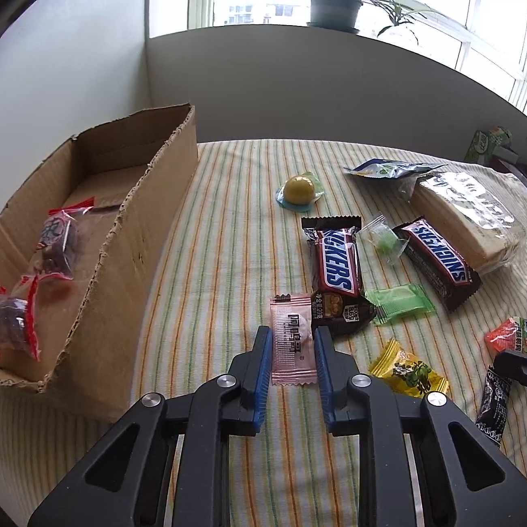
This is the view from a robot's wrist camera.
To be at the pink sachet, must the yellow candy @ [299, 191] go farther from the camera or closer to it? closer
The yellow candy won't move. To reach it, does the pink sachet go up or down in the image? up
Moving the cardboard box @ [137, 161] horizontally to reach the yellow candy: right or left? right
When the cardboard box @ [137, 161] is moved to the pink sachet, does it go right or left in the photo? right
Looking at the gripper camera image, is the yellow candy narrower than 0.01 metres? Nope
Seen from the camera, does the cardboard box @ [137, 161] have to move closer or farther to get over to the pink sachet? closer
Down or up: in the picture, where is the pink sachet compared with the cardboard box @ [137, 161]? down
